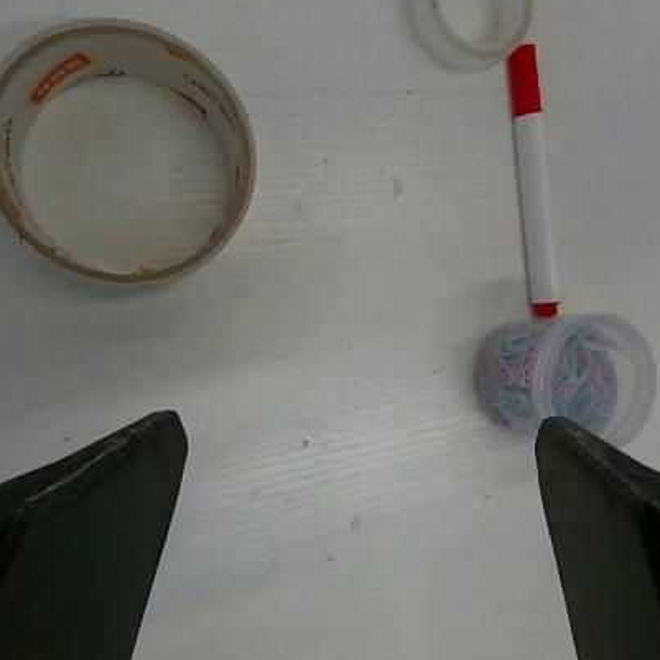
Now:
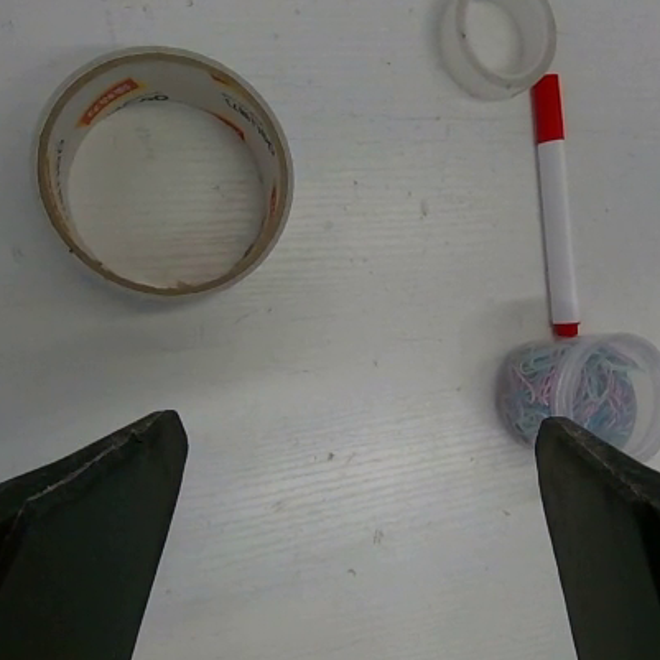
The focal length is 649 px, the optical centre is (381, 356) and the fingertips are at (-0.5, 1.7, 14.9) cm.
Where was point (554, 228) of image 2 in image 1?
[532, 205]
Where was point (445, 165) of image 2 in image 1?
[418, 141]
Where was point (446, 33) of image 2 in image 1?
[418, 2]
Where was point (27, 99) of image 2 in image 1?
out of view
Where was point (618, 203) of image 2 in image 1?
[597, 178]
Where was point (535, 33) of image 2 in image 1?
[510, 1]
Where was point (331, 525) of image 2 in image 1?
[308, 513]
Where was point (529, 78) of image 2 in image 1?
[504, 48]
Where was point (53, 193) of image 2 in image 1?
[1, 176]
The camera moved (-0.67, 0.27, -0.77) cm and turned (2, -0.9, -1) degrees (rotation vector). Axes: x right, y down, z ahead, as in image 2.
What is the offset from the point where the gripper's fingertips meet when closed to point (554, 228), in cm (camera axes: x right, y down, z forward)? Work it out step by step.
In image 1: (532, 205)
Lens distortion: small
Corrected for the turn = (532, 205) rotated by (-2, 0.9, 1) degrees = (544, 231)
Disparity in x = 544 - 554 = -10 px
Pixels from centre = 544 - 381 = 163 px
Depth = (focal length * move right - pixels from centre * move ahead) / disparity = (649 * (-0.67) - 163 * (-0.77)) / (-10) = (-434.83 - (-125.51)) / (-10) = -309.32 / (-10) = 30.9 cm
Right of the camera = (x - centre x) * depth / focal length = (554 - 381) * 30.9 / 649 = 8.2 cm
Down from the camera = (y - centre y) * depth / focal length = (228 - 356) * 30.9 / 649 = -6.1 cm
Offset = (right, down, depth) - fingertips = (8.2, -6.1, 30.9) - (-0.5, 1.7, 14.9) = (8.7, -7.8, 16.0) cm
Between the fingers? no
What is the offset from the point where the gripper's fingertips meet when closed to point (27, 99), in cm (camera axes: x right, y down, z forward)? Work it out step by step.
In image 1: out of view, so can't triangulate
Depth by eye: about 24.1 cm
Right of the camera: about -13.3 cm
Down from the camera: about -9.7 cm
Offset = (right, down, depth) - fingertips = (-13.3, -9.7, 24.1) - (-0.5, 1.7, 14.9) = (-12.8, -11.4, 9.2) cm
Between the fingers? no
